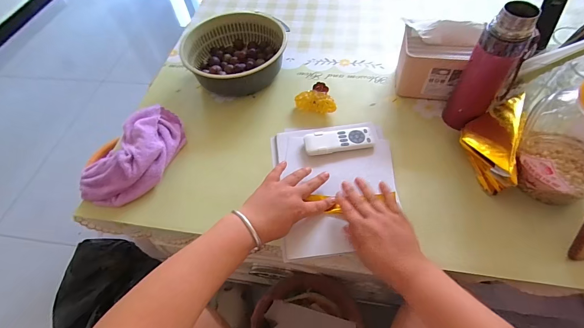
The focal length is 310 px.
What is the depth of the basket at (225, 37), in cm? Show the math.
Edge pixels: (179, 46), (286, 46)
Physical size across the line of sight ≈ 24.4 cm
Apparent size = 286 - 179 = 107 px
Depth = focal length · physical size / apparent size = 310 · 24.4 / 107 = 70.7 cm
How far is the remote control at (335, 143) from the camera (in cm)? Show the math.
Edge pixels: (304, 145), (373, 136)
Physical size across the line of sight ≈ 12.8 cm
Apparent size = √((373 - 304)² + (145 - 136)²) = 70 px
Depth = focal length · physical size / apparent size = 310 · 12.8 / 70 = 56.7 cm
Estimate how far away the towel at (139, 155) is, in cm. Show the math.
Edge pixels: (173, 113), (95, 204)
Physical size across the line of sight ≈ 21.9 cm
Apparent size = √((173 - 95)² + (204 - 113)²) = 120 px
Depth = focal length · physical size / apparent size = 310 · 21.9 / 120 = 56.6 cm
